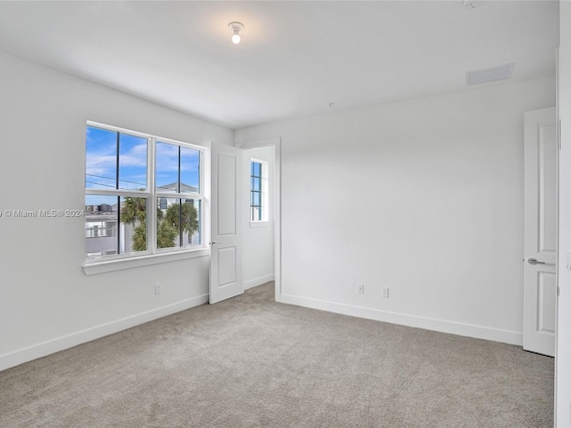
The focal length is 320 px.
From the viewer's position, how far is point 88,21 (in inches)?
86.8

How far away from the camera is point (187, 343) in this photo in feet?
10.6

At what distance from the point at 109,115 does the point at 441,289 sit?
4144 millimetres

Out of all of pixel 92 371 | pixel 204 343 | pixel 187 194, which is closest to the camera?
pixel 92 371

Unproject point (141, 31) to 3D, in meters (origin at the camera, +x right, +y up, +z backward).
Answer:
(-1.06, 1.33, -2.34)

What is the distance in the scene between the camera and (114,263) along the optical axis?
346 cm

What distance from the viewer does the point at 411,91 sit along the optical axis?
362 centimetres

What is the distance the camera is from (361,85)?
11.3 ft

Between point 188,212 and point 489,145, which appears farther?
point 188,212

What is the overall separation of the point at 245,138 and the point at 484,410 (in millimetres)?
4358

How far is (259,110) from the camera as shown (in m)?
4.24

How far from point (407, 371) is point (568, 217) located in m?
1.74

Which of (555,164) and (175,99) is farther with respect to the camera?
(175,99)

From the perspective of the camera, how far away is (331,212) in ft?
14.4

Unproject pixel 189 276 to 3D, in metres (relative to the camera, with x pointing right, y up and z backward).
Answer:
(-1.33, -0.87, -4.42)

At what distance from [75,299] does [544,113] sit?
479cm

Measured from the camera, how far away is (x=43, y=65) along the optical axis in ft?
9.40

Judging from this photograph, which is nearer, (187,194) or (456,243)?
(456,243)

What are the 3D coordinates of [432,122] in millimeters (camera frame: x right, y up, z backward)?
(1682, 1052, -3744)

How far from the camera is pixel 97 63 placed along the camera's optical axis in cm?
284

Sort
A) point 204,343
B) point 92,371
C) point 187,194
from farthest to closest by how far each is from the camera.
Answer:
point 187,194 → point 204,343 → point 92,371

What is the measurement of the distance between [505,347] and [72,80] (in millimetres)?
4970

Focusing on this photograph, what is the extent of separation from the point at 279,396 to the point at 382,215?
2.48 metres
